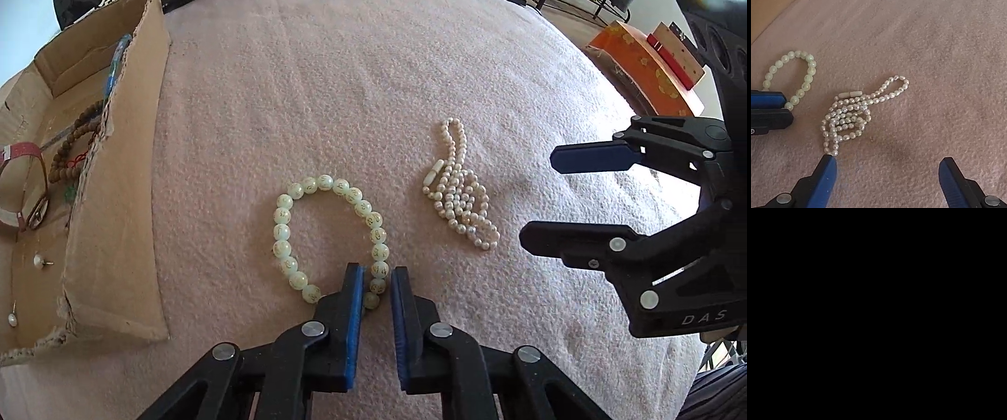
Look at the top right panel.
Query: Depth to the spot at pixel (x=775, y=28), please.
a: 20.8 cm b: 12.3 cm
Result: a
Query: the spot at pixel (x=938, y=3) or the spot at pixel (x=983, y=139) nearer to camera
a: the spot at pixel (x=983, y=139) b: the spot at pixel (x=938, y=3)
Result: a
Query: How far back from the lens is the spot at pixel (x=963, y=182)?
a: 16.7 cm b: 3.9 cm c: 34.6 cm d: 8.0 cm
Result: d
